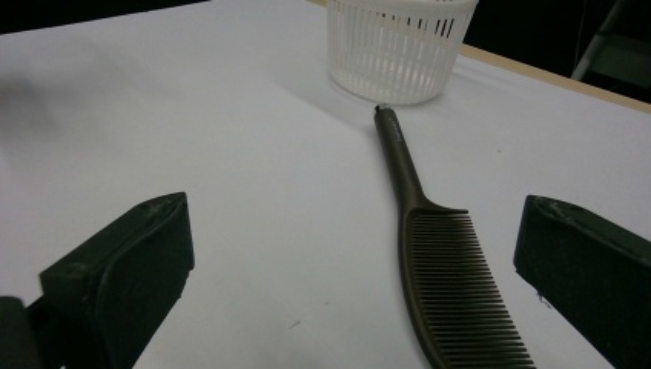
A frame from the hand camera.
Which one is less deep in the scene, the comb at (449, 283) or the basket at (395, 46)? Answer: the comb
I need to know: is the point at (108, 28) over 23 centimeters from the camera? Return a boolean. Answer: true
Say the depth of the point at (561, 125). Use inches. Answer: around 12.1 inches
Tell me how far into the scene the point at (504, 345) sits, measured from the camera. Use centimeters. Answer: around 15.4 centimeters
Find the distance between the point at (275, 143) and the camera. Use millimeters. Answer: around 274 millimeters
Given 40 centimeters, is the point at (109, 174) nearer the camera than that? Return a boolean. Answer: true
